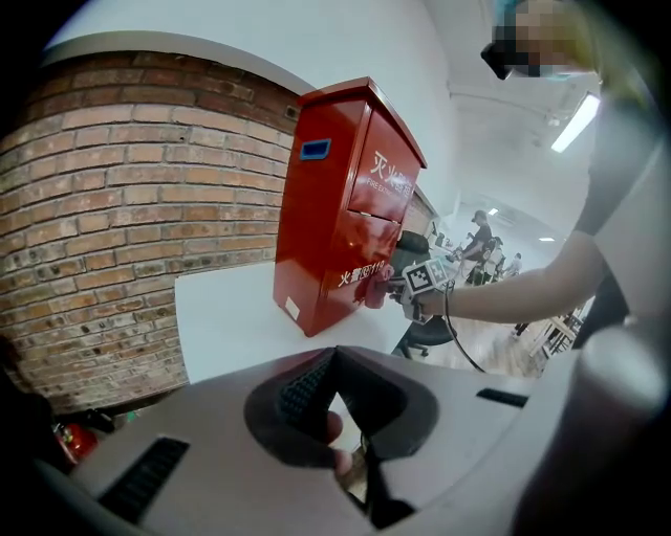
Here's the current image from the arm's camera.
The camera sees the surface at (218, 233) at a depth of 48 centimetres.
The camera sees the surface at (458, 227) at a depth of 322 centimetres.
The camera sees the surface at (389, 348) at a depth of 41 centimetres.
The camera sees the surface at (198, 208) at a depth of 40 centimetres.
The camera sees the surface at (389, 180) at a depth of 31 centimetres.
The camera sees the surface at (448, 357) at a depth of 144 centimetres.
